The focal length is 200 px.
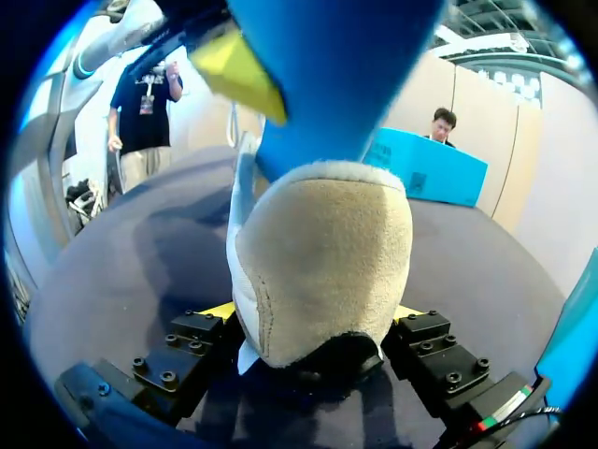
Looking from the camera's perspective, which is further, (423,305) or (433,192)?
(433,192)

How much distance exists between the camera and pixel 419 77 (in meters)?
1.25

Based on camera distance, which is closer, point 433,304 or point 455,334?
point 455,334

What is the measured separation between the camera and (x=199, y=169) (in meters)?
0.45

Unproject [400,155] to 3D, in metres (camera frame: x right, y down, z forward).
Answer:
(0.194, -0.163, 0.379)

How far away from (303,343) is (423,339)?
0.05 m

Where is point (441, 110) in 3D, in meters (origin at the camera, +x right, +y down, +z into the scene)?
(0.992, -0.912, 1.057)

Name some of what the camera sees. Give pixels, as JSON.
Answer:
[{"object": "insole", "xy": [328, 75]}]

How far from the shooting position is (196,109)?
4.800 ft

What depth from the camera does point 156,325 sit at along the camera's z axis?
105 millimetres

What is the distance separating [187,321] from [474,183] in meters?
0.62

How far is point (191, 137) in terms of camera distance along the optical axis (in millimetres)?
1602

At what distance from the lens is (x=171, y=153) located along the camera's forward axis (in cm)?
159.4

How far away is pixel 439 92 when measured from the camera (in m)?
1.26

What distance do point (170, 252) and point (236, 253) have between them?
6.90 inches

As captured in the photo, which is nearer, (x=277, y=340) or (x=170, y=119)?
(x=277, y=340)

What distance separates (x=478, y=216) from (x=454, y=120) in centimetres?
121.0

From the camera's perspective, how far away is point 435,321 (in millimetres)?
71
